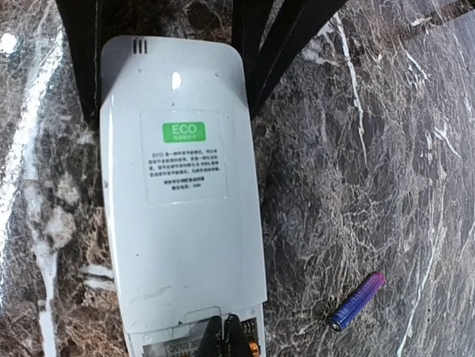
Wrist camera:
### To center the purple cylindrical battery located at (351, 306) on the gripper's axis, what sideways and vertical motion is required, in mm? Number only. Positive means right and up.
70, -32

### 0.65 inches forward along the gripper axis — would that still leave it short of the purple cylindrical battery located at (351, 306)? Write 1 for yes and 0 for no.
1

